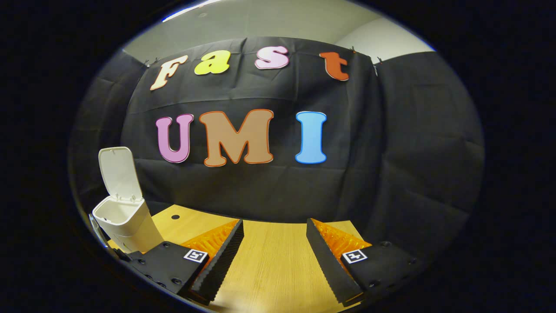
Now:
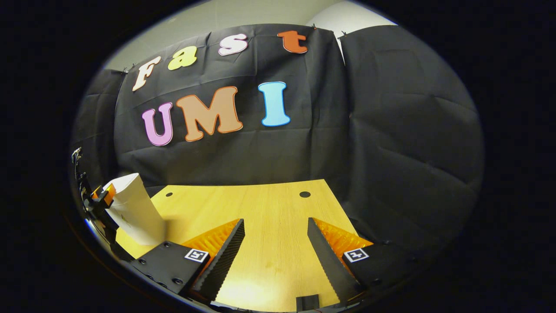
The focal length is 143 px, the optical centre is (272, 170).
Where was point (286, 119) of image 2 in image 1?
[322, 157]
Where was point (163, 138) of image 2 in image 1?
[177, 154]
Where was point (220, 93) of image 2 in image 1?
[253, 115]
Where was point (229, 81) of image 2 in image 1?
[264, 102]
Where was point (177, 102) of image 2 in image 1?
[200, 117]
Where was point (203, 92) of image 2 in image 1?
[233, 110]
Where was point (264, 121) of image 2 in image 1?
[297, 157]
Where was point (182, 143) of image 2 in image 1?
[199, 165]
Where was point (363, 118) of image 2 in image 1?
[394, 159]
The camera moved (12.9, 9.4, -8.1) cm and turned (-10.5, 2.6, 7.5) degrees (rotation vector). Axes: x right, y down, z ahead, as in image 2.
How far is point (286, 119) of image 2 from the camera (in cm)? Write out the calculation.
Match in image 1: (322, 157)
Lens distortion: too large to triangulate
Estimated depth ≈ 79.3 cm
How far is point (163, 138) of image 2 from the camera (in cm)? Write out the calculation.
Match in image 1: (177, 154)
Lens distortion: too large to triangulate
Estimated depth ≈ 73.5 cm
